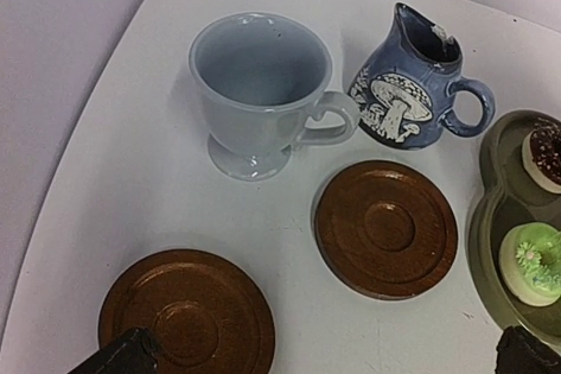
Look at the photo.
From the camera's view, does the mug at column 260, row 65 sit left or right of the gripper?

Left.

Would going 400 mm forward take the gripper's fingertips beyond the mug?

Yes.

